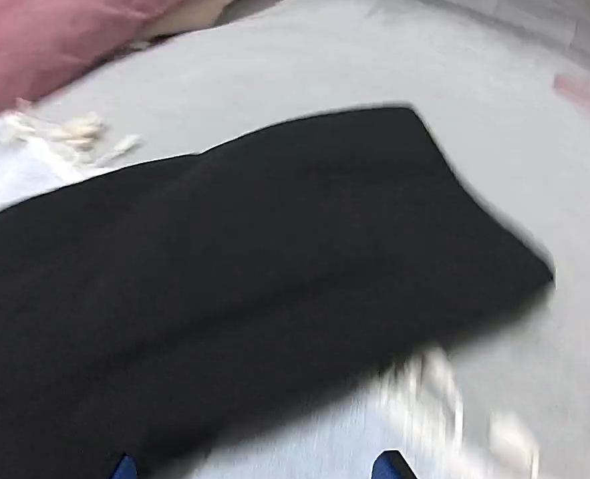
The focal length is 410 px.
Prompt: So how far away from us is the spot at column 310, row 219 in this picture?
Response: 0.174 m

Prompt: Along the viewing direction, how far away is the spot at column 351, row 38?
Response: 0.489 m

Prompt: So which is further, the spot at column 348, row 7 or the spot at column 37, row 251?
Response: the spot at column 348, row 7

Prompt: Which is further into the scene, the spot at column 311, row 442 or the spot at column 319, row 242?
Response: the spot at column 319, row 242

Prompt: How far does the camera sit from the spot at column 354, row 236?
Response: 0.168 m

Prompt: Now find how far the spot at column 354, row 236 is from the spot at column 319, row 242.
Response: 0.016 m

